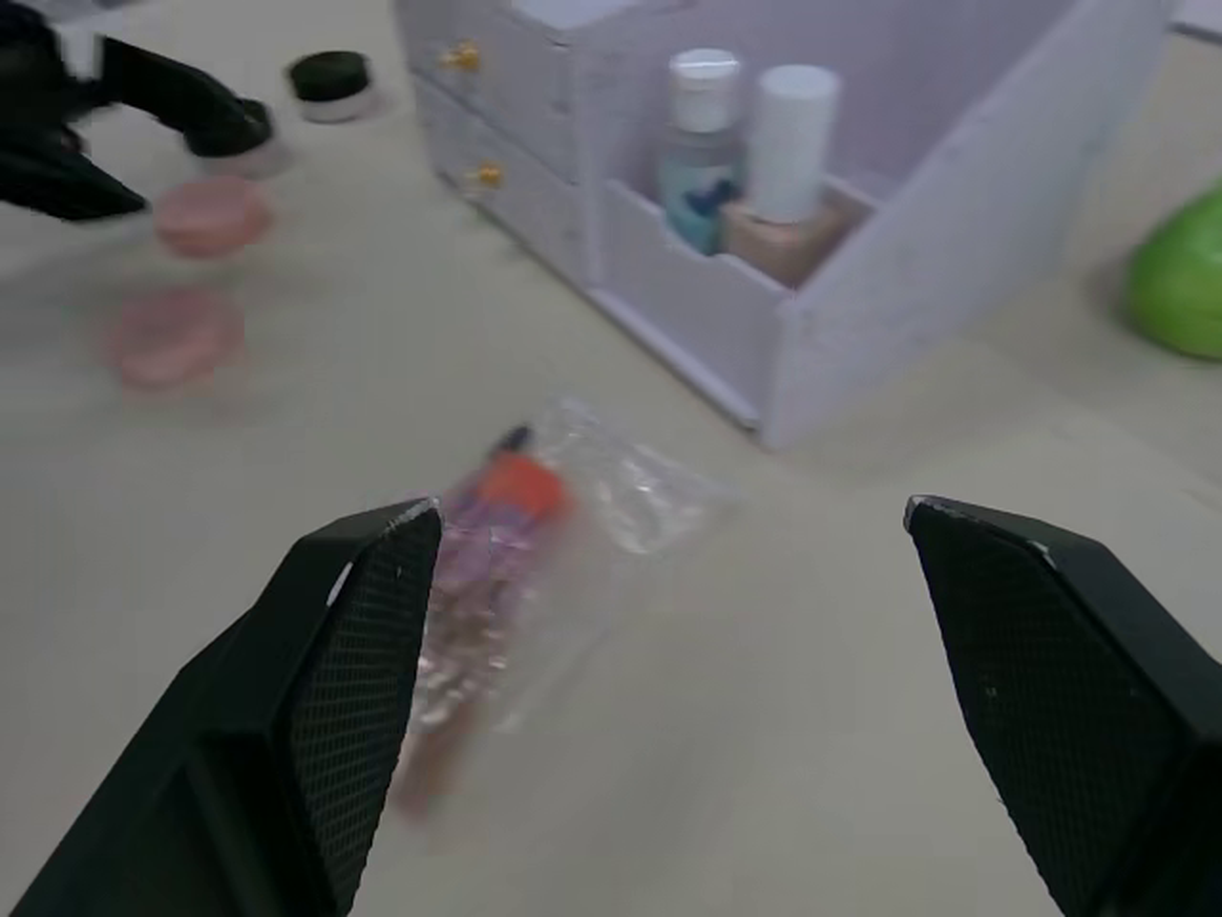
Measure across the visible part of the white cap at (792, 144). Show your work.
Real size: about 2.5 cm
Endpoints: (751, 137), (826, 151)
Size in the image = sqrt((826 - 751)^2 + (151 - 137)^2) = 76 px
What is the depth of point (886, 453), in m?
0.283
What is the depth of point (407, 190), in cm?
42.9
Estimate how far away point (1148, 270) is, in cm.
29.5
